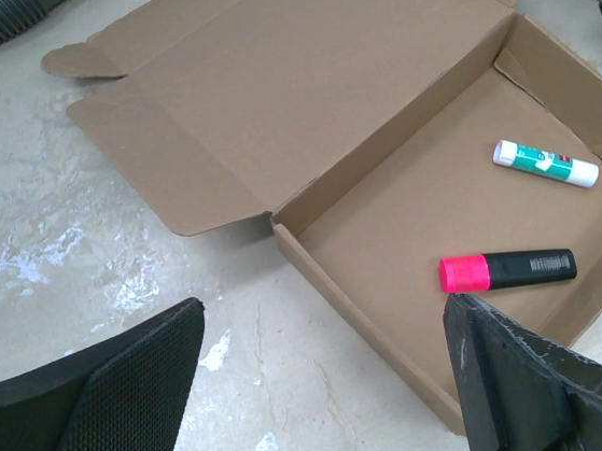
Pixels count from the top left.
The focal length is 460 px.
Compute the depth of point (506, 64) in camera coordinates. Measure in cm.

~38.3 centimeters

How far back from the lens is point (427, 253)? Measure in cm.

~34.5 centimeters

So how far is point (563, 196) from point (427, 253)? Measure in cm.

~13.0 centimeters

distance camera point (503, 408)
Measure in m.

~0.105 meters

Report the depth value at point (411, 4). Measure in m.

~0.363 meters

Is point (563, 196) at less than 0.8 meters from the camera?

Yep

